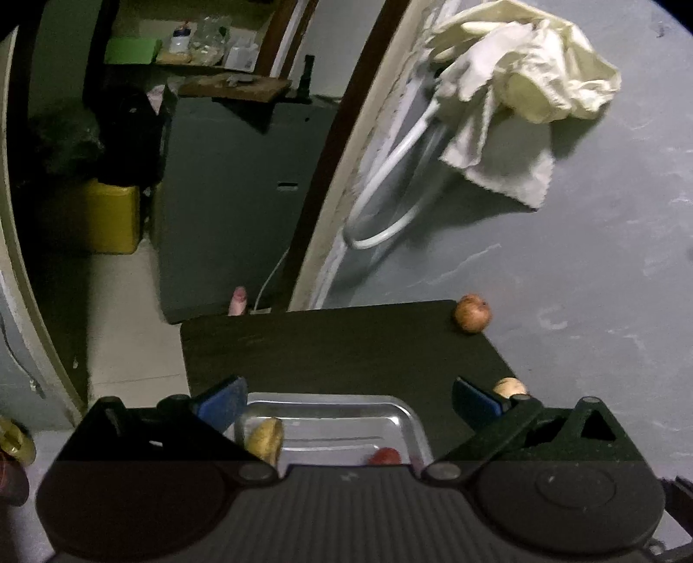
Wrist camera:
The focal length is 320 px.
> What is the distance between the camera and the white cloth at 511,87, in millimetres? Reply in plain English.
The range from the camera to the white cloth at 511,87 is 304 millimetres.
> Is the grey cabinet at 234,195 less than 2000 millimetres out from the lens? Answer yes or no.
Yes.
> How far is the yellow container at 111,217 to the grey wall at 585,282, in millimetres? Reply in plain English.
The segment joining the yellow container at 111,217 and the grey wall at 585,282 has a length of 1614 millimetres.
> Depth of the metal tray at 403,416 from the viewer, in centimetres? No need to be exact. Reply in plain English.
Seen from the camera, the metal tray at 403,416 lies at a depth of 33 centimetres.
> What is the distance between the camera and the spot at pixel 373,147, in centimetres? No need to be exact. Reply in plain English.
In this image, the depth of the spot at pixel 373,147 is roughly 58 centimetres.
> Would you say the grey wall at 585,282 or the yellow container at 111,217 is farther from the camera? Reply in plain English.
As for the grey wall at 585,282 and the yellow container at 111,217, the farther away is the yellow container.
